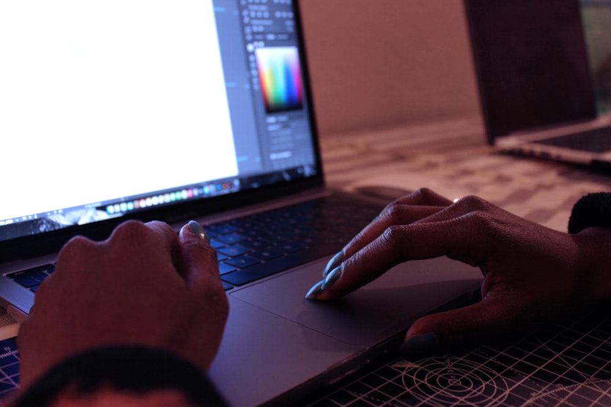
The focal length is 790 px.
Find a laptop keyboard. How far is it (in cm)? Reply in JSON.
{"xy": [267, 241], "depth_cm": 52.5}
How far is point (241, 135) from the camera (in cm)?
59.4
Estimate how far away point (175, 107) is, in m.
0.555
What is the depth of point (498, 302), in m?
0.388
